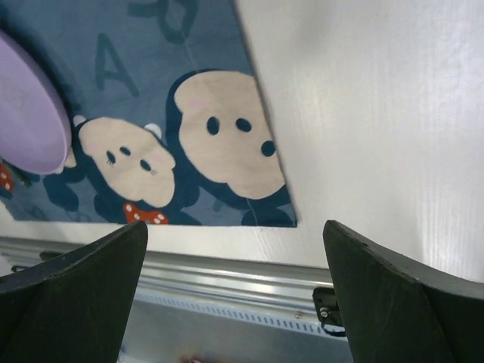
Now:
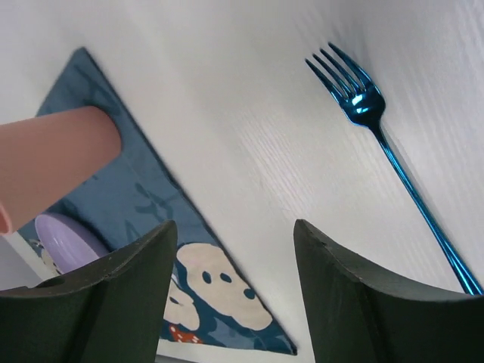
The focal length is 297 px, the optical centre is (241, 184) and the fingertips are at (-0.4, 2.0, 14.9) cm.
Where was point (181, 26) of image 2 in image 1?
out of view
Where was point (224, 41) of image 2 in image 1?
out of view
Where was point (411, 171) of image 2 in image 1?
out of view
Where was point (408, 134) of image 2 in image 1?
out of view
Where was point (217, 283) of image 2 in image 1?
[226, 134]
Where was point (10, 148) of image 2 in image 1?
out of view
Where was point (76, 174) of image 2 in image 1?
out of view
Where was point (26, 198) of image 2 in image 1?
out of view
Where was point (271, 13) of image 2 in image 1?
out of view
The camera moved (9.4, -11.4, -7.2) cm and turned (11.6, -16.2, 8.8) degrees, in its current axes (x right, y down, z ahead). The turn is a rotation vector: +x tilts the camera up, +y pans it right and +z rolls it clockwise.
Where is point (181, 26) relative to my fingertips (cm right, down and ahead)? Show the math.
Match in image 1: out of view, so can't triangulate
Depth by eye ≈ 21.5 cm
Right of the camera = (x - centre x) * depth / focal length = (181 - 241) * 21.5 / 297 = -4.3 cm
Down from the camera = (y - centre y) * depth / focal length = (26 - 184) * 21.5 / 297 = -11.4 cm
From the fingertips = (right, down, depth) - fingertips = (-4.3, -11.4, 21.5) - (-0.4, 2.0, 14.9) = (-3.9, -13.4, 6.6) cm
Between the fingers? no
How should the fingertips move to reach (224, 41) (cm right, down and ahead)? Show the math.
Match in image 1: out of view, so can't triangulate
Depth by eye ≈ 20.4 cm
Right of the camera = (x - centre x) * depth / focal length = (224 - 241) * 20.4 / 297 = -1.2 cm
Down from the camera = (y - centre y) * depth / focal length = (41 - 184) * 20.4 / 297 = -9.8 cm
From the fingertips = (right, down, depth) - fingertips = (-1.2, -9.8, 20.4) - (-0.4, 2.0, 14.9) = (-0.8, -11.8, 5.5) cm
Between the fingers? no
